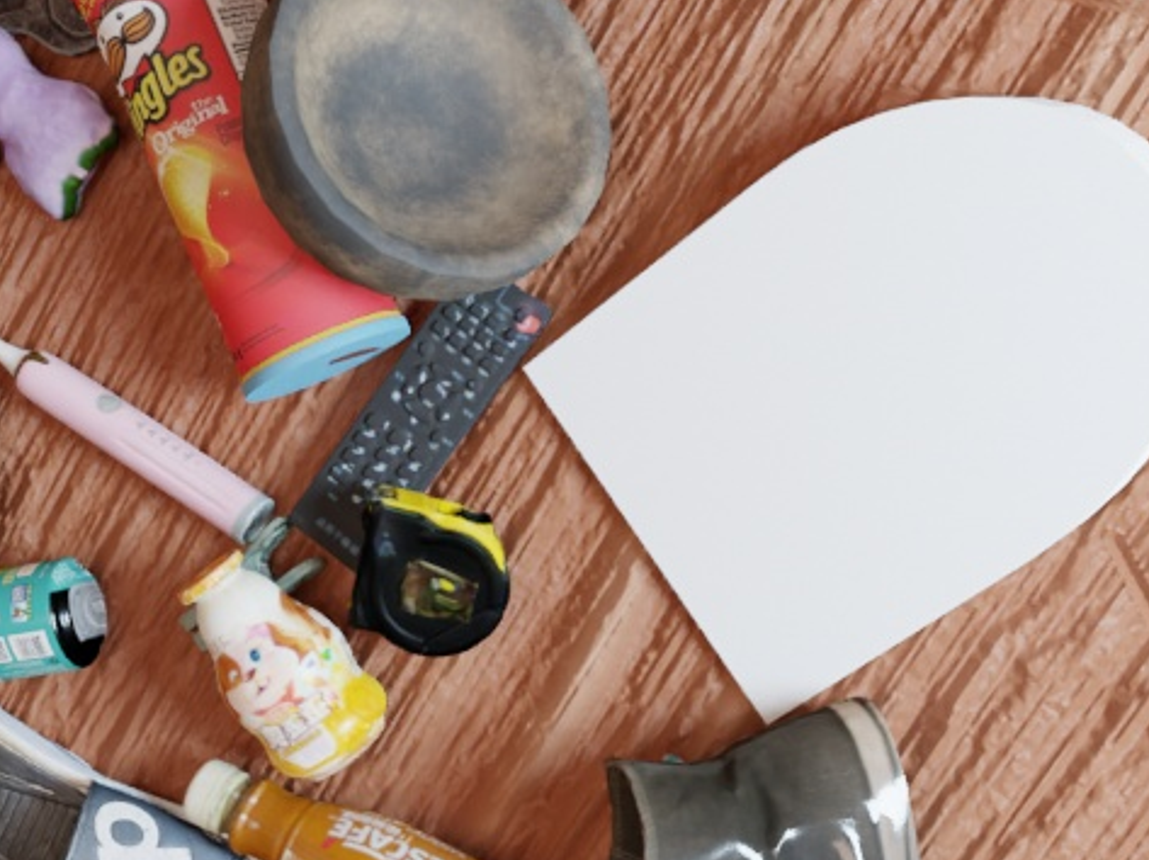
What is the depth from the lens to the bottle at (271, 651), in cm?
102.5
